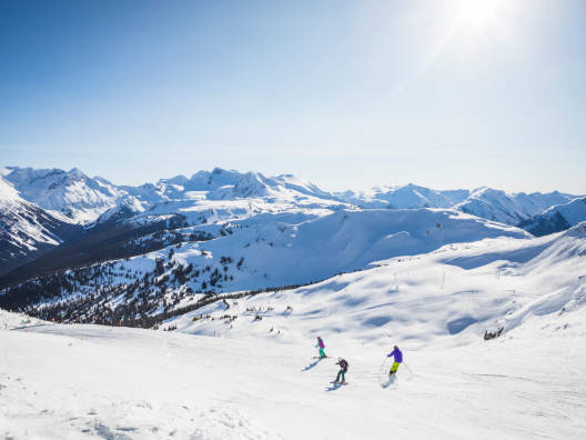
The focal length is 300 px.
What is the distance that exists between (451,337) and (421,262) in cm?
3146

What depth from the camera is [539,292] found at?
37.3 meters

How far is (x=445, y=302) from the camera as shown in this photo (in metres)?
39.1

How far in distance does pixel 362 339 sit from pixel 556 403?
73.5 feet

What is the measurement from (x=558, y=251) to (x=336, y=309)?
116ft

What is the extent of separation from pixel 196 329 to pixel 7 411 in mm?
38956

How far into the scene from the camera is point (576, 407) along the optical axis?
12703 millimetres

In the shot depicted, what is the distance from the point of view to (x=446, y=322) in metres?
34.7

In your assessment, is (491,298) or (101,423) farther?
(491,298)

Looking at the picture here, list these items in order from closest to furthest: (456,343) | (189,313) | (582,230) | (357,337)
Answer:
1. (456,343)
2. (357,337)
3. (582,230)
4. (189,313)

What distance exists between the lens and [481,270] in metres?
51.5

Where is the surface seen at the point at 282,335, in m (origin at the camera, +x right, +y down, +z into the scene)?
(-1.39, 14.68, 38.42)

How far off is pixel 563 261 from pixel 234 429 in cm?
5367

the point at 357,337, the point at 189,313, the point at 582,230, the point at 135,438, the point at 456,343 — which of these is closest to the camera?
the point at 135,438

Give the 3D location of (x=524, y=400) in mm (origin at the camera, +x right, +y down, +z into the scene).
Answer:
(10425, 8150, 13873)

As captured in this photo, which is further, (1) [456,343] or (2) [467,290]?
(2) [467,290]

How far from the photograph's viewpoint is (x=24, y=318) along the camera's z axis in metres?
44.4

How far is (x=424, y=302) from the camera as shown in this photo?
133ft

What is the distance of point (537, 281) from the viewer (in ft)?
135

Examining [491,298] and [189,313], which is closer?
[491,298]

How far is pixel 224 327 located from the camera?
44.0m

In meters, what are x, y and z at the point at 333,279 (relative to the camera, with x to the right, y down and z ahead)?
(8.34, 12.38, 62.77)

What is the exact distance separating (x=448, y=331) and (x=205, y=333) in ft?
104
